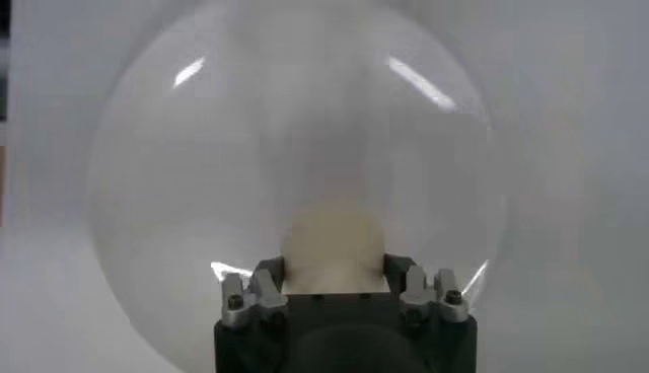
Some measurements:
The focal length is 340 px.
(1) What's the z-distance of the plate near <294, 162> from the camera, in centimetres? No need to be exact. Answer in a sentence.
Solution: The range from the camera to the plate near <294, 162> is 28 cm.
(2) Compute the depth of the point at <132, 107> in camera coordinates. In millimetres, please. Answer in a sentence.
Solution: Looking through the camera, the point at <132, 107> is about 251 mm away.
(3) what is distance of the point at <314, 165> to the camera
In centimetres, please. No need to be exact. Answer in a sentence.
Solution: The point at <314, 165> sits 28 cm from the camera.
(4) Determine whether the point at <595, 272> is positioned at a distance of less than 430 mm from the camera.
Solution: Yes.
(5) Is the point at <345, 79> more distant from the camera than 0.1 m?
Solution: Yes.
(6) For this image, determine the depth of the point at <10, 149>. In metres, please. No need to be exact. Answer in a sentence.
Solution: From the lens, the point at <10, 149> is about 0.27 m away.
